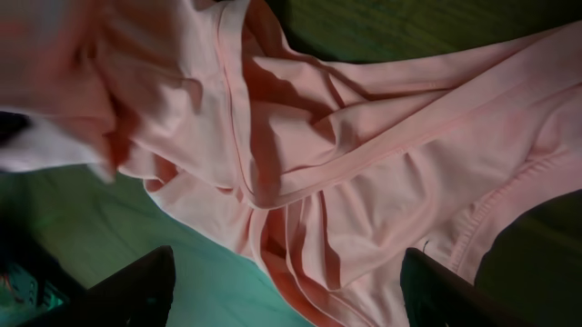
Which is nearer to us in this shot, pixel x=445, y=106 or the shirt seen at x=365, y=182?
Pixel x=445, y=106.
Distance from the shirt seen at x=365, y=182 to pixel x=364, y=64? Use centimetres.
Around 8.5 cm.
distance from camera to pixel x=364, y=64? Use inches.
Around 8.2 in.
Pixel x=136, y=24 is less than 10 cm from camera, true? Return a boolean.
False
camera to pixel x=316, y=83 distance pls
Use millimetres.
Around 219 mm.
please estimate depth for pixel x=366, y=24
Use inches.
Around 8.0 in.
